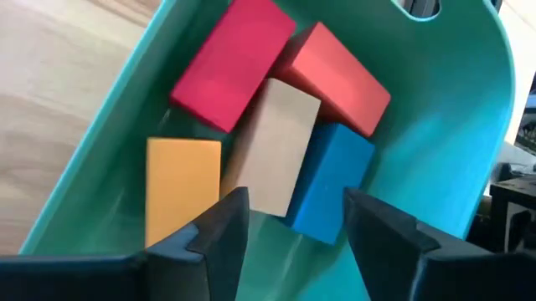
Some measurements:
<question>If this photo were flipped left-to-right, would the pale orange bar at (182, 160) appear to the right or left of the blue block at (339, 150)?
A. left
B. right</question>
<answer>B.</answer>
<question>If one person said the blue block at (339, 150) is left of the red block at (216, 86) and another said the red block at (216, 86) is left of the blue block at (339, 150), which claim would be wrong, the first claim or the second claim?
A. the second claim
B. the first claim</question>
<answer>B.</answer>
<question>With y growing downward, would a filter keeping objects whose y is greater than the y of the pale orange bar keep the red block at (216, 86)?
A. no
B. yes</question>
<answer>A.</answer>
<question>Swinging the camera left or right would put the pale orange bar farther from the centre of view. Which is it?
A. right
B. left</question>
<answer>A.</answer>
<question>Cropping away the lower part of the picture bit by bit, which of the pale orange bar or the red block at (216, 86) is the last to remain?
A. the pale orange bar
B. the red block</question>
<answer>B.</answer>
